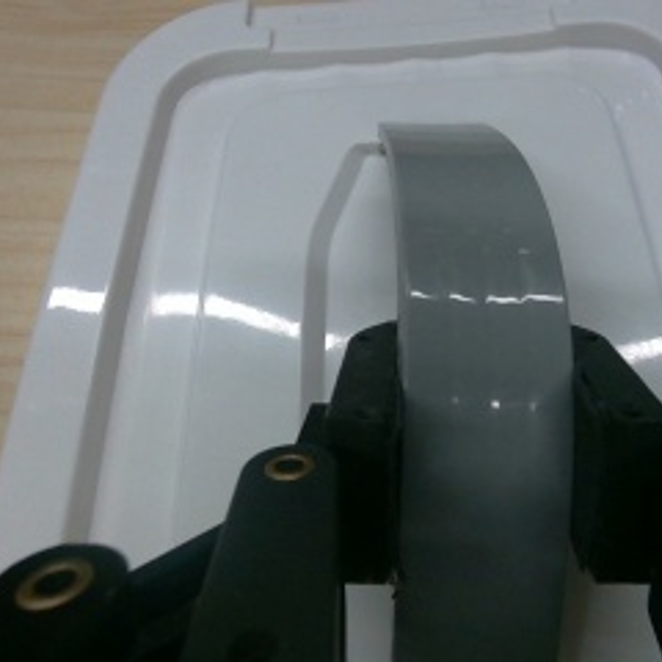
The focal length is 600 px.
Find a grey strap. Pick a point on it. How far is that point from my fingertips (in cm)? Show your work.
Where the fingertips would meet: pixel (468, 365), depth ≈ 11.2 cm
Grey strap: pixel (484, 343), depth ≈ 8.0 cm
Forward = object depth - fingertip depth = 8.0 - 11.2 = -3.2 cm
Right of the fingertips ≈ 0.0 cm
Down from the fingertips ≈ -0.5 cm
Straight-line distance = √(forward² + right² + down²) = √((-3.2)² + 0.0² + (-0.5)²) = 3.2 cm
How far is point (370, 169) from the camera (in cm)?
15.5
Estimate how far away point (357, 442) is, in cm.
7.1
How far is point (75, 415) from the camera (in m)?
0.120
